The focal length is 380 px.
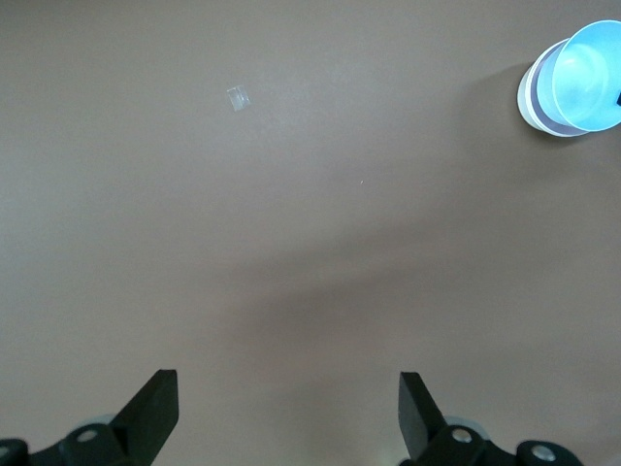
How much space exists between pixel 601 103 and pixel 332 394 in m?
0.57

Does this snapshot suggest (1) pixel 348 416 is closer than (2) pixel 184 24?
No

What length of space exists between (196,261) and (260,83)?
0.27 metres

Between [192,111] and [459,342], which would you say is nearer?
[192,111]

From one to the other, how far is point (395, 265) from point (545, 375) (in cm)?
30.8

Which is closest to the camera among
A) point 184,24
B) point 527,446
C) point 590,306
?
point 527,446

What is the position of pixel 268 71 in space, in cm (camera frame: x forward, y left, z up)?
(51.1, 6.2, 22.6)

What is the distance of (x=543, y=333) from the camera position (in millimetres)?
582

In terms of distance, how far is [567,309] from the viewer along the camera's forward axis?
1.882 ft

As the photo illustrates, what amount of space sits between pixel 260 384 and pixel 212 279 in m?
0.19

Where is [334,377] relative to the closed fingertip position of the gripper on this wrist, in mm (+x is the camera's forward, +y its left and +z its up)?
(437, -44, -162)

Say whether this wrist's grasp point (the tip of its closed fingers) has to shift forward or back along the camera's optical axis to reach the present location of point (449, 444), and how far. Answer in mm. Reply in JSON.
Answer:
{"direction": "back", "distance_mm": 64}

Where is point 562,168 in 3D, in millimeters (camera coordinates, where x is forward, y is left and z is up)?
(533, -355, 98)

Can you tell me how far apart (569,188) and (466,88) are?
210mm

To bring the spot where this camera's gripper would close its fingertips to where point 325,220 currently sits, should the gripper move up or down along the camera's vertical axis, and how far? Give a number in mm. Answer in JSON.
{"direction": "up", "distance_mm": 86}

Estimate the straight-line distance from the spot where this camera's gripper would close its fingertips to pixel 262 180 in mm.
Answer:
408

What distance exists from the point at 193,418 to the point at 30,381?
27.3 centimetres

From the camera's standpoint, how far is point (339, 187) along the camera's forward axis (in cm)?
54.2

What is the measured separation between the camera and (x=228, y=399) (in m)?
0.61

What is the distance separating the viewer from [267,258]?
564mm

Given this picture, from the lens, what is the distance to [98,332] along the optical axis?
59.2cm

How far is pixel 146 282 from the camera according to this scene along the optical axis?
0.57 metres

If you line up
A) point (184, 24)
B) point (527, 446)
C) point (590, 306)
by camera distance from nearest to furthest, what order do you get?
point (527, 446) → point (184, 24) → point (590, 306)

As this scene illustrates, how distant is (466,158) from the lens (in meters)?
0.53

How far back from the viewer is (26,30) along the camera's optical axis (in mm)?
504

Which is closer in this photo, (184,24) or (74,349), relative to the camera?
(184,24)

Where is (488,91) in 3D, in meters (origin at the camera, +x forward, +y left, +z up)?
(0.513, -0.241, 0.200)
